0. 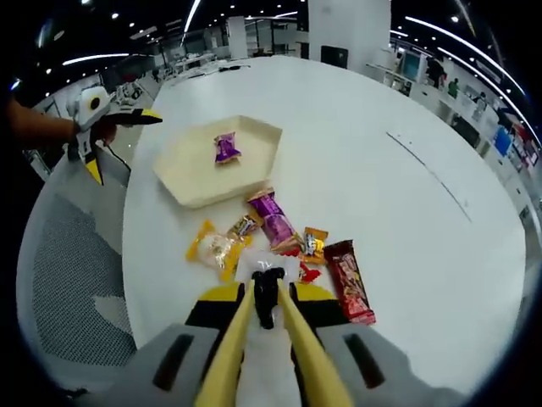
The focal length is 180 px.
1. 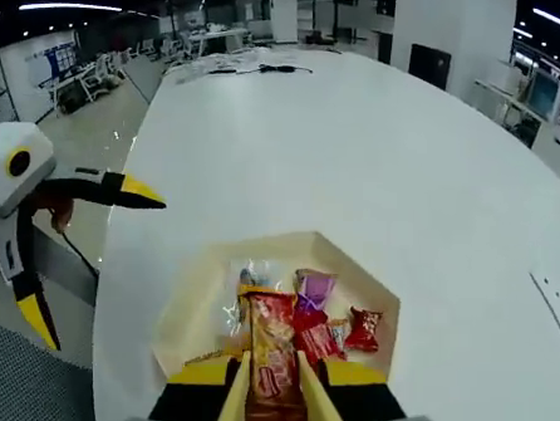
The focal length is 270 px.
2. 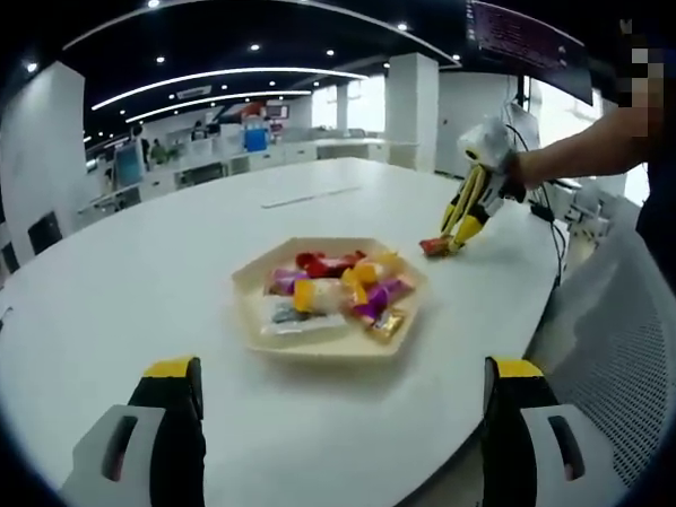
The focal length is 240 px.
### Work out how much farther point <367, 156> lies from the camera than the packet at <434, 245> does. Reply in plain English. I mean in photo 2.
The distance from the camera to point <367, 156> minus the distance to the packet at <434, 245> comes out to 2720 millimetres.

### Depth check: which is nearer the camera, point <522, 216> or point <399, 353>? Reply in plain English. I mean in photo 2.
In the comparison between point <522, 216> and point <399, 353>, the closer to the camera is point <399, 353>.

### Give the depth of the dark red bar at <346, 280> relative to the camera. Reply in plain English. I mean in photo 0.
The dark red bar at <346, 280> sits 153 millimetres from the camera.

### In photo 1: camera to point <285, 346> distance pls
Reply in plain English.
By my estimate, point <285, 346> is 129 millimetres from the camera.

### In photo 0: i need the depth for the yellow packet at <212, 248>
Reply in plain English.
The yellow packet at <212, 248> lies at roughly 173 millimetres from the camera.

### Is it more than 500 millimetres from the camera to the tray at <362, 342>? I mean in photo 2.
No.

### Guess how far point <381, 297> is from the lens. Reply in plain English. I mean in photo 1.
The camera is separated from point <381, 297> by 220 millimetres.

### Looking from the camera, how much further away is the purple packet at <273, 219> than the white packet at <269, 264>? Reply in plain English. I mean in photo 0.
Along the optical axis, the purple packet at <273, 219> is offset behind the white packet at <269, 264> by 51 millimetres.

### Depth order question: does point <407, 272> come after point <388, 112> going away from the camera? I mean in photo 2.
No.

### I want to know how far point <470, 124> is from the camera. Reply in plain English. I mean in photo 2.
The camera is separated from point <470, 124> by 3726 millimetres.

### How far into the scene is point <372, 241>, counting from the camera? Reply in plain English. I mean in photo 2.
From the lens, point <372, 241> is about 327 millimetres away.

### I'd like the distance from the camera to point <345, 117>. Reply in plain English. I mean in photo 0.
Looking through the camera, point <345, 117> is about 374 millimetres away.

